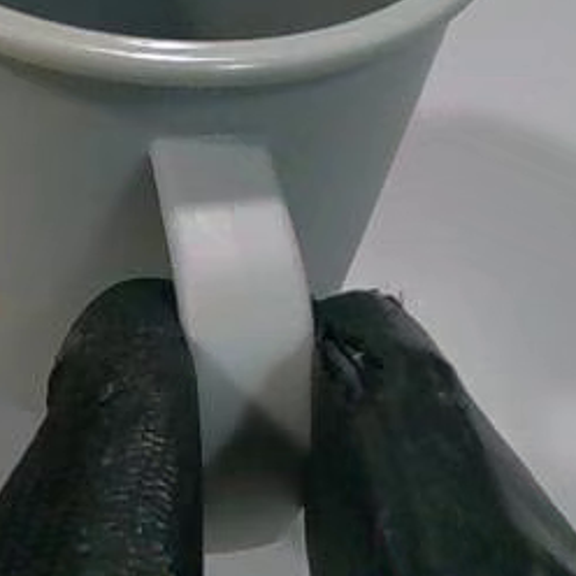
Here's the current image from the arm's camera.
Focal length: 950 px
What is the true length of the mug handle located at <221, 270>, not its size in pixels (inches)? Roughly 1.5 in
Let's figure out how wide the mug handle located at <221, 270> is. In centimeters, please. Roughly 1.0 cm
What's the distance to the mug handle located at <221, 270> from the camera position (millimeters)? Roughly 82 mm
